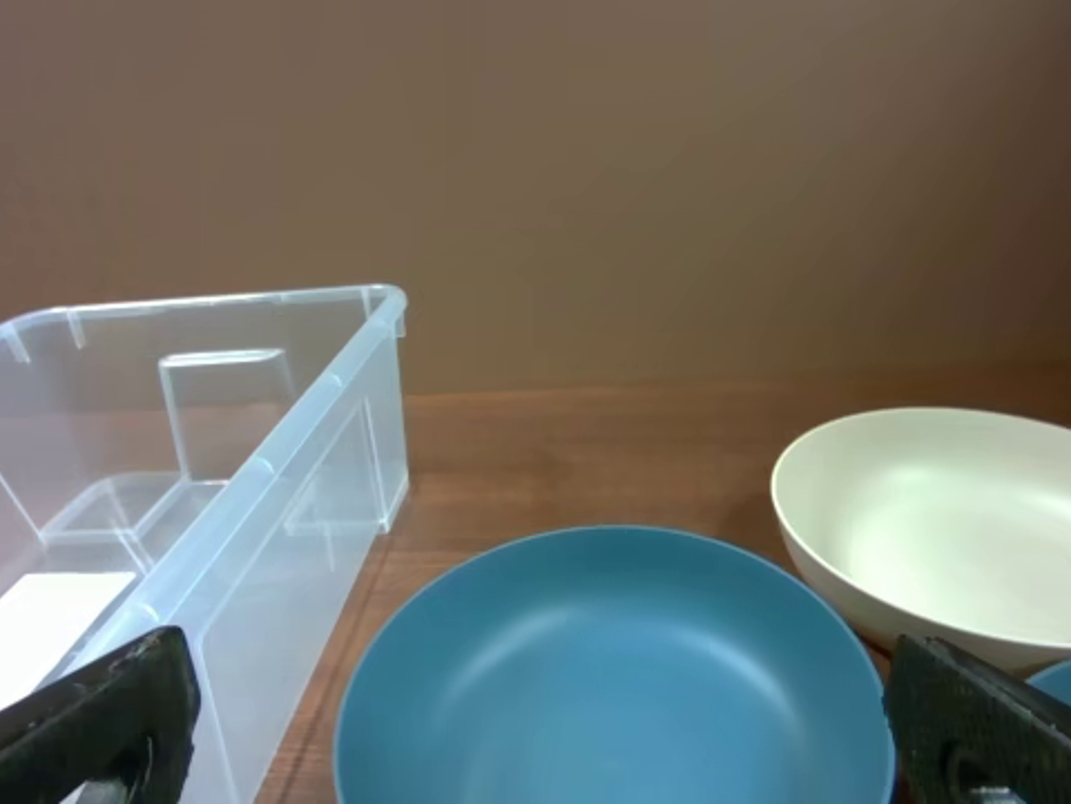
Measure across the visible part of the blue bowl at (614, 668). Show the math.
Physical span ≈ 20.0 cm
Edges: (360, 665), (871, 665)
Apparent span = 871 - 360 = 511 px
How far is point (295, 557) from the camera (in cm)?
30.8
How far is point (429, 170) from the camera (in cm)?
56.1
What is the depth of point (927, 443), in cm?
44.6
